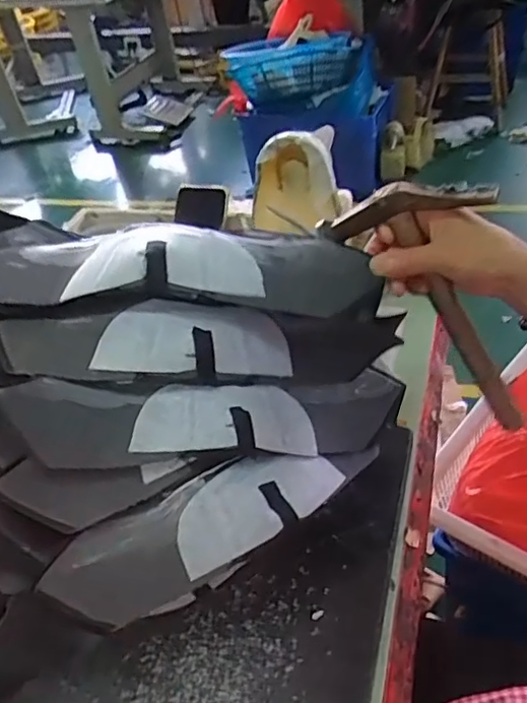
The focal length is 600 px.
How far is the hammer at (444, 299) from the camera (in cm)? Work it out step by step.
Edge pixels: (325, 221), (521, 428)
True size across the line of sight ~ 23.8 cm
Size in pixels = sqrt((521 - 325)**2 + (428 - 221)**2) = 285 px
Distance = focal length * true size / size in pixels = 600 * 23.8 / 285 = 50.1 cm
